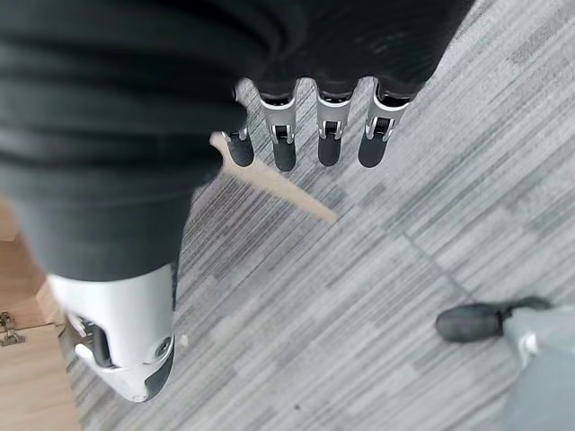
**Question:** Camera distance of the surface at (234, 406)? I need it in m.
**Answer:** About 0.709 m.

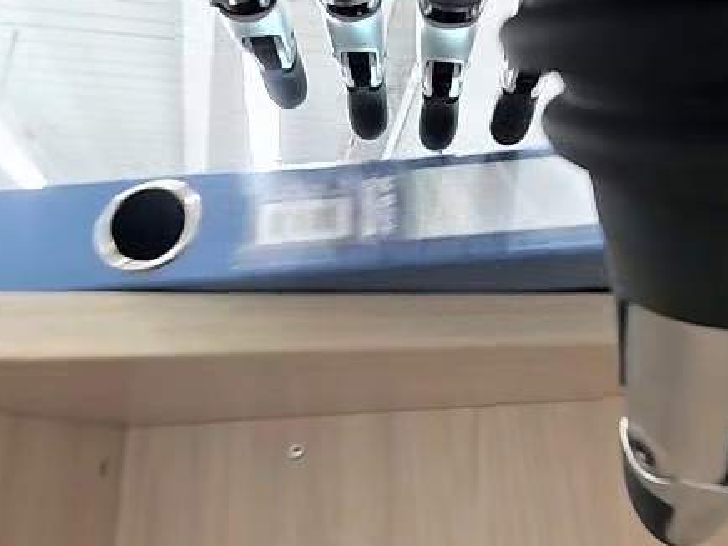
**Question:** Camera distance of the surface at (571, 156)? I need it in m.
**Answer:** About 0.069 m.

